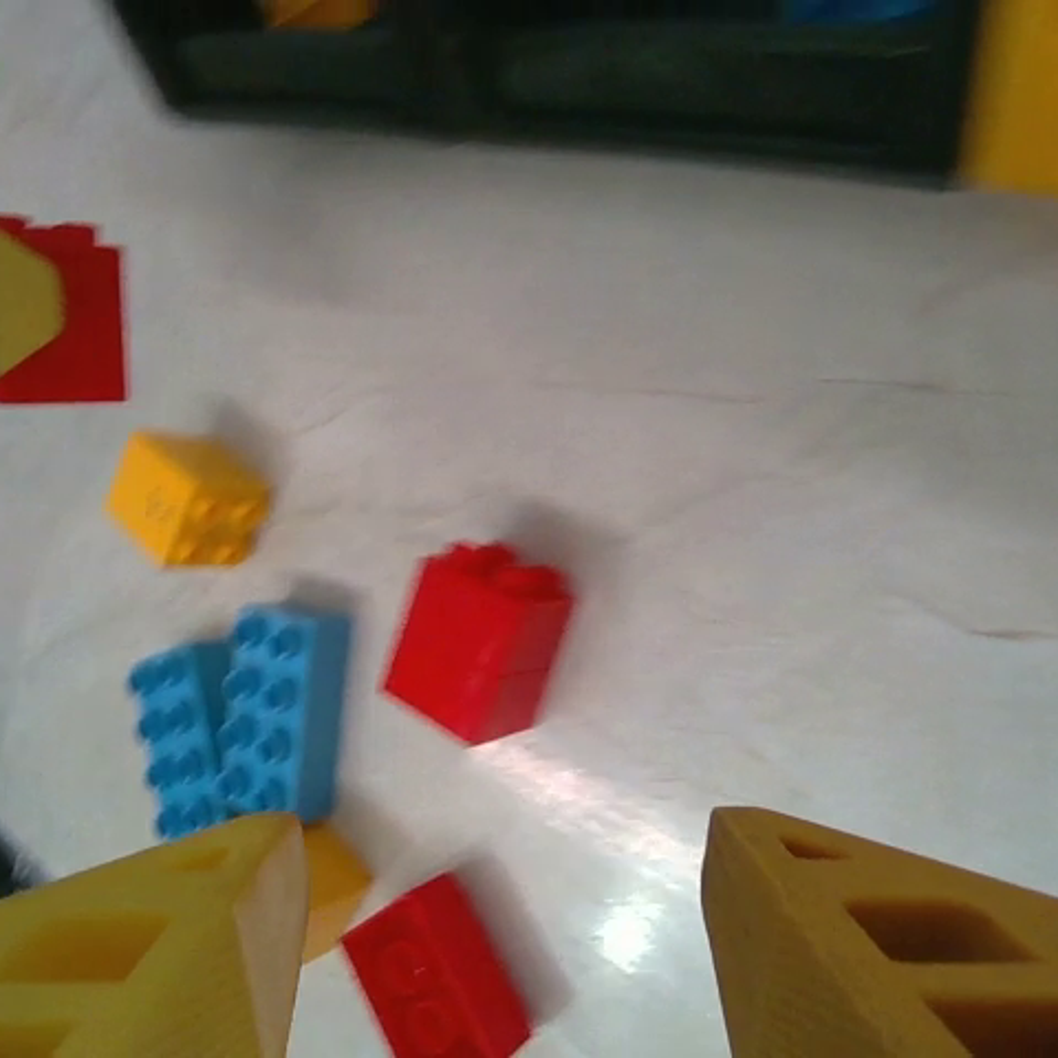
From the lens, the yellow-orange brick near (x=186, y=497) is about 269mm away.
Looking at the blue lego near (x=281, y=737) and the red lego near (x=486, y=622), the camera sits closer to the red lego.
The red lego near (x=486, y=622) is approximately 40mm in width.
The true width of the yellow-orange brick near (x=186, y=497) is 49mm.
